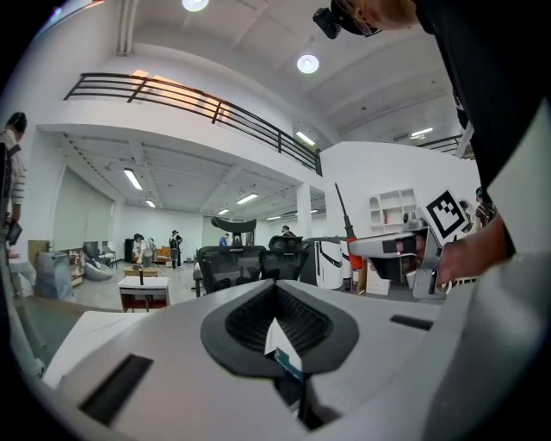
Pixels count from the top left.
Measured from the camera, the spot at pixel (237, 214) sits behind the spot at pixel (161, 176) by 11.1 feet.
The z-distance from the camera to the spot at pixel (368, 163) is 8.1 feet.
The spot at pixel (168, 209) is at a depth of 14.5 feet.
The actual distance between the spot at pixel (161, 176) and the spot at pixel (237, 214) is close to 12.0 feet.
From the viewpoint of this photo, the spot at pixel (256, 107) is 8.5 feet away.
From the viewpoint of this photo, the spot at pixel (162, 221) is 13.9 feet away.
